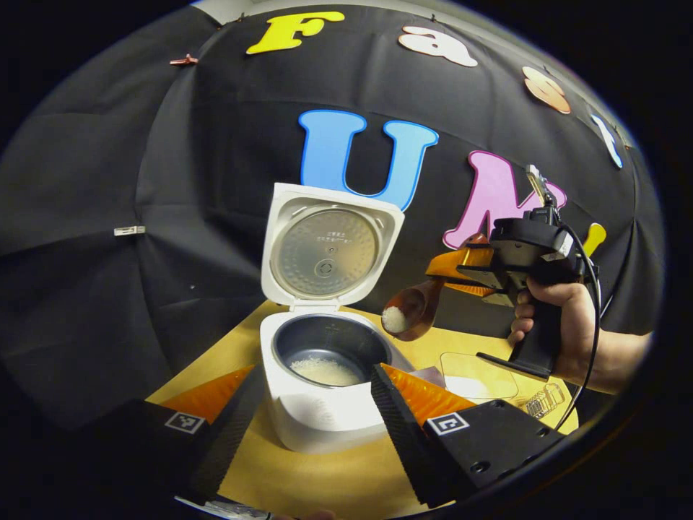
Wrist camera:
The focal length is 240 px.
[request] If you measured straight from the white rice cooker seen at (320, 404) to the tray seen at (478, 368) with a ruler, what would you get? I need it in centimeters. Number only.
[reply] 57.1
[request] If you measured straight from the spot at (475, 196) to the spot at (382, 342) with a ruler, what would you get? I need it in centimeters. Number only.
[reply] 44.4
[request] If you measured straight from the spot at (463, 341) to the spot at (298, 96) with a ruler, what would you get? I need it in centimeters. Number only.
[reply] 98.4
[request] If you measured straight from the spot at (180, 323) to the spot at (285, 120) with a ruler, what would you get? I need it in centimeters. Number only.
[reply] 76.6
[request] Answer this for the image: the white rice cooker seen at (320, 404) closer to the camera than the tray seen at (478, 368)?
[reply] yep
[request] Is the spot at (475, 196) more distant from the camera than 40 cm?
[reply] yep
